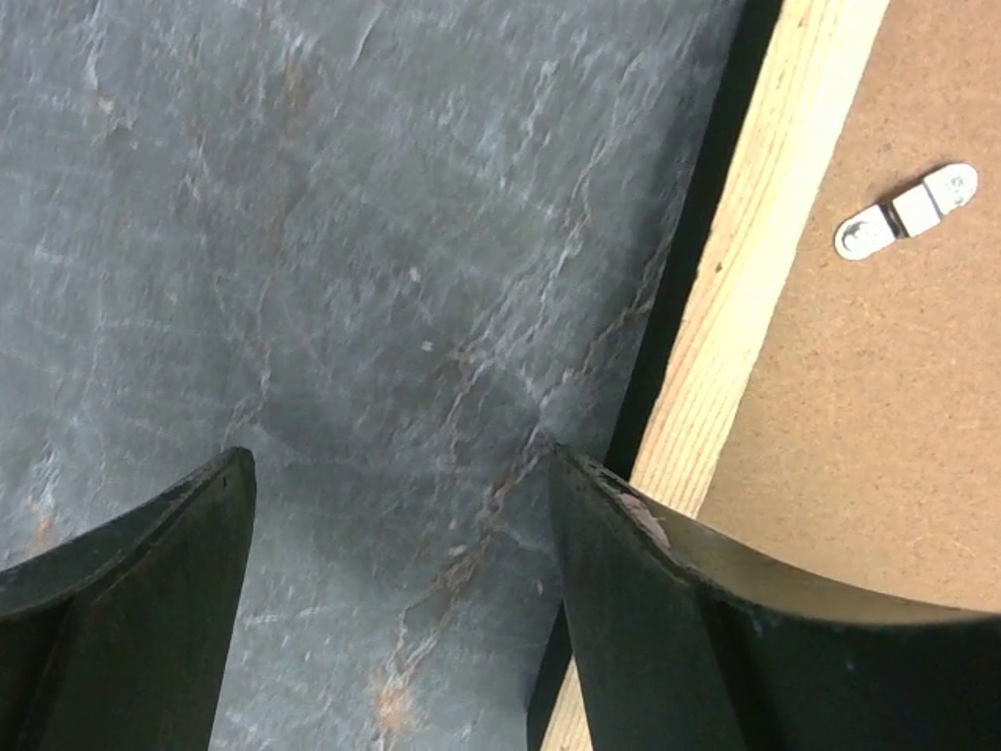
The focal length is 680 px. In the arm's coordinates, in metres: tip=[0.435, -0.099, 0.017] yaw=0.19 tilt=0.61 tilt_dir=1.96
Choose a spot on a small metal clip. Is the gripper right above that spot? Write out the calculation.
Small metal clip: pixel (892, 219)
Where the gripper would land: (403, 450)
Error right in the image ~ 0.094 m
Error up in the image ~ 0.051 m
Image right, in the arm's axes = (cos(yaw), sin(yaw)) = (cos(0.19), sin(0.19)) = (0.982, 0.189)
Image up, in the arm's axes = (-sin(yaw), cos(yaw)) = (-0.189, 0.982)
Move = error right * image right + error up * image up = 0.094 * (0.982, 0.189) + 0.051 * (-0.189, 0.982) = (0.083, 0.068) m
Target = tip + move = (0.435, -0.099) + (0.083, 0.068) = (0.518, -0.031) m
Distance to move = sqrt(0.083**2 + 0.068**2) = 0.107 m
Lined up (within 0.02 m)? 0.107 >= 0.02, so no
